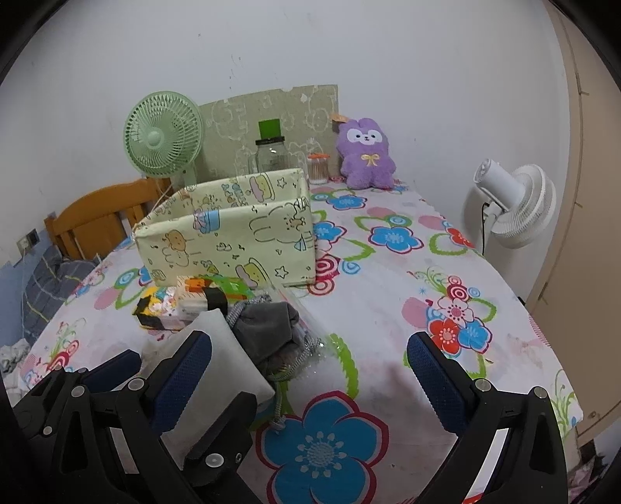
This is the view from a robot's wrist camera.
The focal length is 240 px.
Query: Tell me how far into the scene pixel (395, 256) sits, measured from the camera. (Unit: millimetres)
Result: 291 millimetres
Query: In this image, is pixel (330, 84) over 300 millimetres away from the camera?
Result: yes
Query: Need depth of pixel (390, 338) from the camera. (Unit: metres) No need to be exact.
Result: 0.19 metres
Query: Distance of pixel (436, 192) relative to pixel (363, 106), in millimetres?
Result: 362 millimetres
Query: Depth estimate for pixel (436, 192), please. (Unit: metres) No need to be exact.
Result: 0.68 metres
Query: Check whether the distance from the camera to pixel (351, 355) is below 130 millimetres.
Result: no
